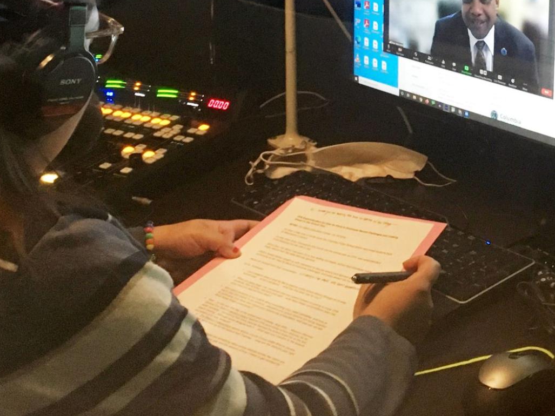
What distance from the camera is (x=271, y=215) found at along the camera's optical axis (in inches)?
46.7

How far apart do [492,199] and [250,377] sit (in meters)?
0.58

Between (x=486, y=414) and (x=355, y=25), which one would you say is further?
(x=355, y=25)

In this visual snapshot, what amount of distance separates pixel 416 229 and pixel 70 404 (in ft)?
1.73

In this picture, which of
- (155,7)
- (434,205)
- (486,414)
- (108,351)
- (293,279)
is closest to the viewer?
(108,351)

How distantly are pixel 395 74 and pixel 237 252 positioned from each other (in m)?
0.42

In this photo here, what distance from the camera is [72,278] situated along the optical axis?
0.71m

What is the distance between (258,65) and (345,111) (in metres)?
0.16

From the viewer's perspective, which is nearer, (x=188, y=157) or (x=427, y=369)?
(x=427, y=369)

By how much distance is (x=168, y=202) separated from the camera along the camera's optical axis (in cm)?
124

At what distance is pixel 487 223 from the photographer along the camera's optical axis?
119 centimetres

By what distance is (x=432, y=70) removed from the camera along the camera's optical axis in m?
1.30

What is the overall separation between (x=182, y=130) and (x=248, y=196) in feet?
0.60

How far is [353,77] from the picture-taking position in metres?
1.44

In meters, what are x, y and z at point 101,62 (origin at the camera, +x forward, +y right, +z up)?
(0.97, -0.18, 0.15)

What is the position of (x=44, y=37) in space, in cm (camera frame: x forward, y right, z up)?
(78, -19, 14)

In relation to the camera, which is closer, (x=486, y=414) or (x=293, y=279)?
(x=486, y=414)

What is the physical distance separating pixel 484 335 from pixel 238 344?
0.25 metres

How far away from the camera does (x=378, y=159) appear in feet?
4.53

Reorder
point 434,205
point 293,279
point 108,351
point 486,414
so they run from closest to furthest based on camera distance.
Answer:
point 108,351 < point 486,414 < point 293,279 < point 434,205

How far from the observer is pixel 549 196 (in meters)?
1.23

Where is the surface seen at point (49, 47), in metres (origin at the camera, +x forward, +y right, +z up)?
(0.79, -0.18, 0.13)

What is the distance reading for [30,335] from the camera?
70 cm
